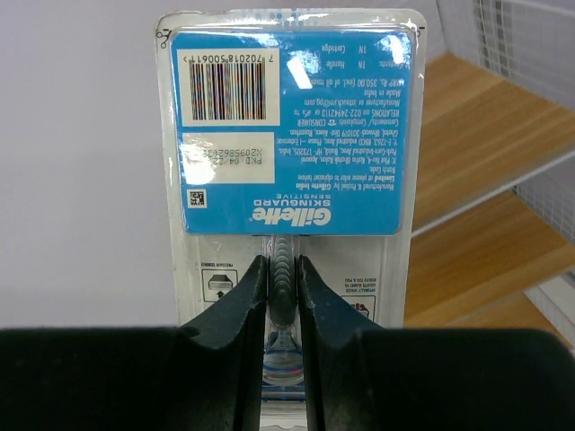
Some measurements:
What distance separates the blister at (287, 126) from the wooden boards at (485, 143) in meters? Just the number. 0.223
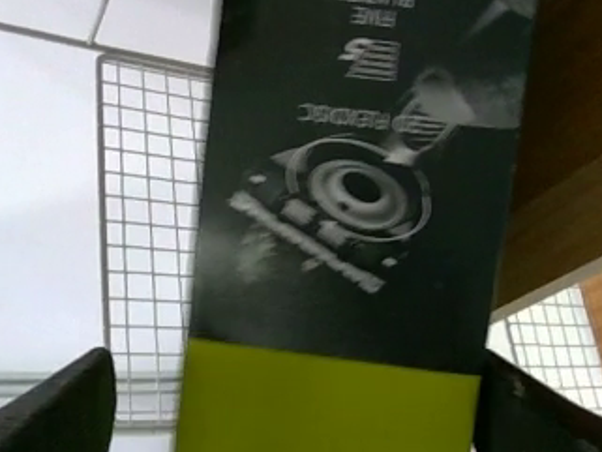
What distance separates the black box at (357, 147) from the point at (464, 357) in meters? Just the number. 0.041
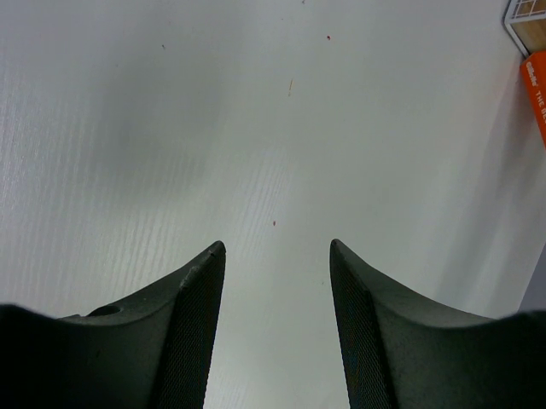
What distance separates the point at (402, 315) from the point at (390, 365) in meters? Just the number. 0.010
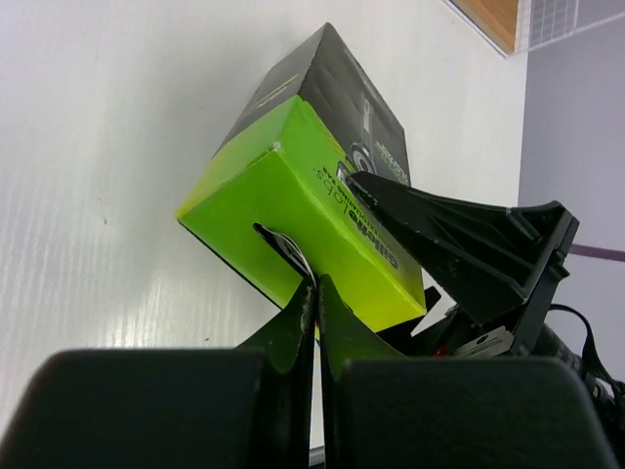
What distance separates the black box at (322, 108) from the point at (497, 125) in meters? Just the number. 0.391
